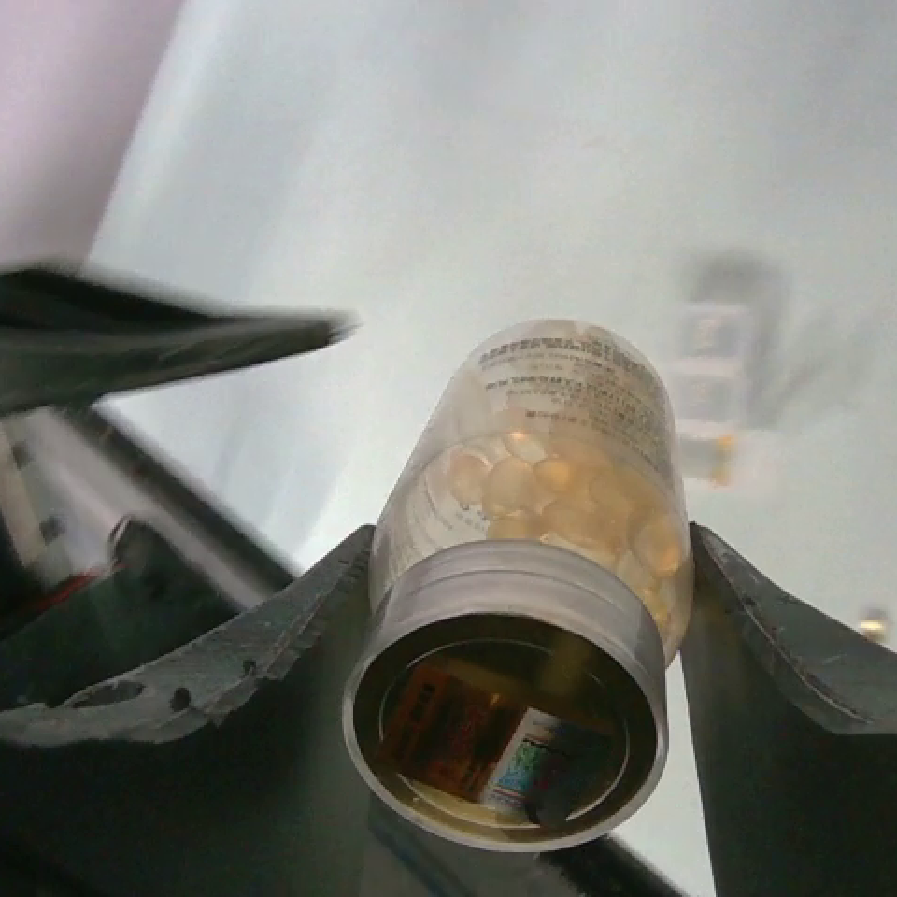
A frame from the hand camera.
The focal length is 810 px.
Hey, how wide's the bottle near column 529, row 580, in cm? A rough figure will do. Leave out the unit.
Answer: 5
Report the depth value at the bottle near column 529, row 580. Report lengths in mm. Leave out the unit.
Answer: 111
